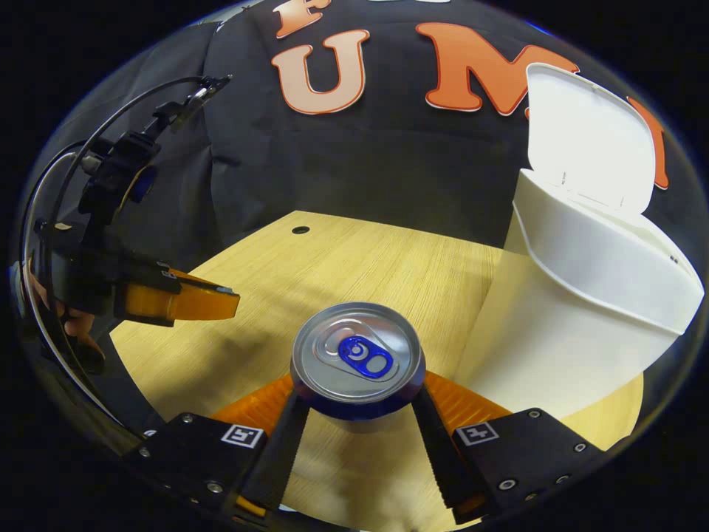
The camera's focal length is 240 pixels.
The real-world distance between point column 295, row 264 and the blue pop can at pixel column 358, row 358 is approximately 46.0 cm.
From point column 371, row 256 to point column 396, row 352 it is 45.2 cm.
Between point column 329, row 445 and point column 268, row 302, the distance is 30.9 cm.
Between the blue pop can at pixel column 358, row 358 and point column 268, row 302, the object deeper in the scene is point column 268, row 302.
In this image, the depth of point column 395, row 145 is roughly 48.5 cm.
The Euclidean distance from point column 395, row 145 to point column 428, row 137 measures 8.5 cm.
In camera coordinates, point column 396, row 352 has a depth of 10.1 cm.
